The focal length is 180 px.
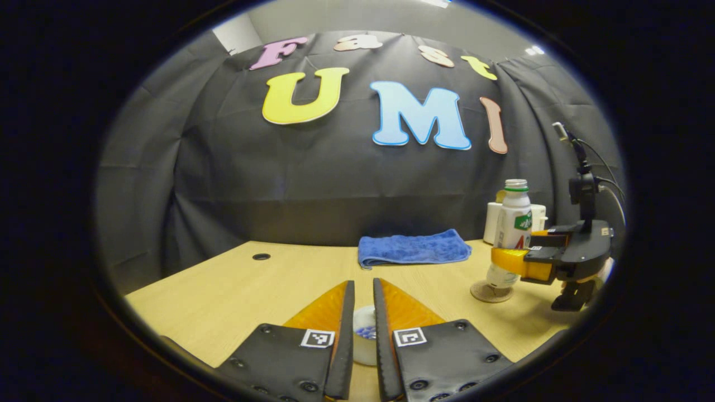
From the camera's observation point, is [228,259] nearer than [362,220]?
Yes

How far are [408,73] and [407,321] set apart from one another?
2.946 feet

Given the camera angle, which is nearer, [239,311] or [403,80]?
[239,311]

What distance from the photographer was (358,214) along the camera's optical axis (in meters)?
0.607

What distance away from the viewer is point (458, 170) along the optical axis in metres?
0.578

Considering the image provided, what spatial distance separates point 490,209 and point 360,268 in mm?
528

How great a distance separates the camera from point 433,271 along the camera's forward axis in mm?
388

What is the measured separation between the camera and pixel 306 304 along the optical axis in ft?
0.836

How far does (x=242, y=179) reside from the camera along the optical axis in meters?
0.576

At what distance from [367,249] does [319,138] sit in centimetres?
45.2

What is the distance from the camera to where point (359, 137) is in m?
0.579

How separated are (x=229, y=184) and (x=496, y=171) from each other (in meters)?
1.117

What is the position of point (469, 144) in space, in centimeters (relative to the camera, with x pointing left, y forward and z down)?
(-43.8, 55.8, -26.3)

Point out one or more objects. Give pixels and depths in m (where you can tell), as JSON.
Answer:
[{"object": "folded blue towel", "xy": [413, 248], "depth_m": 0.491}, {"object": "white toaster", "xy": [491, 220], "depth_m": 0.516}, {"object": "water bottle", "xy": [511, 234]}, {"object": "coaster", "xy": [491, 292], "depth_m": 0.225}, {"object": "teapot lid", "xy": [364, 329]}]

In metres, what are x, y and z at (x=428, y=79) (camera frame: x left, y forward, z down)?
(-0.318, 0.555, -0.633)

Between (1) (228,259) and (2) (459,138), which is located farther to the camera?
(2) (459,138)

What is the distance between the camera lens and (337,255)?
0.533 metres

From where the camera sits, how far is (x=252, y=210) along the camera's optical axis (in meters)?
0.598
